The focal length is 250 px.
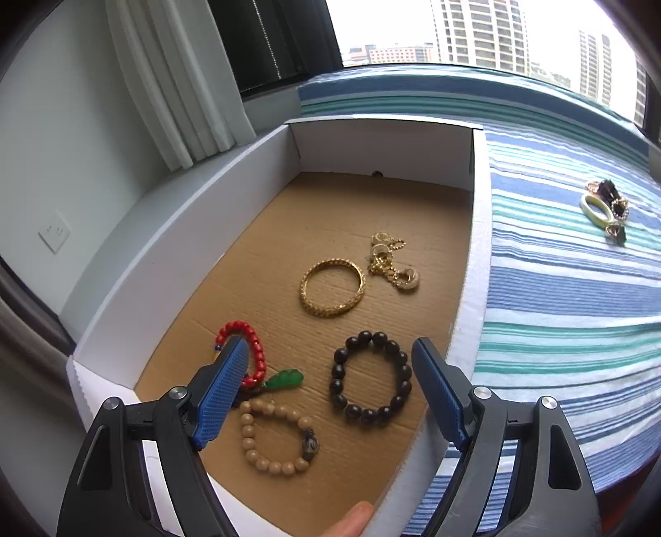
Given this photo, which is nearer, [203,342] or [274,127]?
[203,342]

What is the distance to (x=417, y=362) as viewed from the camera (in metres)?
0.104

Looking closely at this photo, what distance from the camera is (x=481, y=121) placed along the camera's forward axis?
0.450 meters

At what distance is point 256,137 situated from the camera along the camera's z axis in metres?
0.632

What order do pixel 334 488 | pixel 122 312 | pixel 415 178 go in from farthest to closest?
pixel 415 178 → pixel 122 312 → pixel 334 488

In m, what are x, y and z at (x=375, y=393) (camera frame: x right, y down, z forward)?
(0.038, 0.094, 0.183)

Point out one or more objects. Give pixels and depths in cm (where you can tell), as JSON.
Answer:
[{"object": "black bead bracelet", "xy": [371, 378]}, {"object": "box", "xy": [479, 256], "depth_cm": 13.2}]

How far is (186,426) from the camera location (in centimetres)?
6.1

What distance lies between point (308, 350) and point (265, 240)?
0.168m

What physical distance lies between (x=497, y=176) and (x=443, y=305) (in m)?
0.267

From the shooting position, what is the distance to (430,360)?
0.093 m

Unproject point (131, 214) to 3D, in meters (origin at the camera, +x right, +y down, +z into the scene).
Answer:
(-0.593, -0.178, 0.589)

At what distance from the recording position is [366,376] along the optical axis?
19.3cm

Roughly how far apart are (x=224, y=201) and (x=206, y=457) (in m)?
0.297

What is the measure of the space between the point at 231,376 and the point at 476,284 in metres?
0.130

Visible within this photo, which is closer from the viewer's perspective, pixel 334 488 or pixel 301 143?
pixel 334 488

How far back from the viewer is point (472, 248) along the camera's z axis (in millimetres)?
136

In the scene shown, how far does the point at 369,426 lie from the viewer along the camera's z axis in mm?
167
